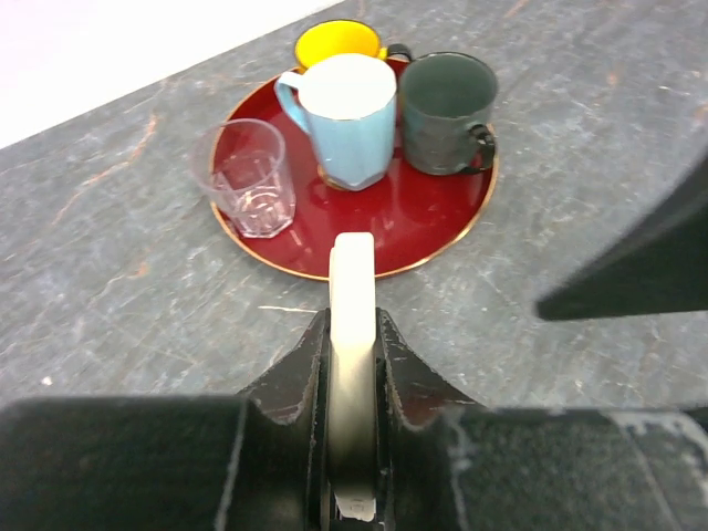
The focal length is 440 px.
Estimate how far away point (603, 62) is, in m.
0.526
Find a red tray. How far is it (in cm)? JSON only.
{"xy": [416, 212], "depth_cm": 43.8}
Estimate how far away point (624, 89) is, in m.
0.503
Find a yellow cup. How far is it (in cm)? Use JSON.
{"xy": [333, 38], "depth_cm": 45.0}
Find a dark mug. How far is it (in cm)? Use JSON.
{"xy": [448, 89], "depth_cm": 43.2}
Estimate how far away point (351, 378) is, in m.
0.106
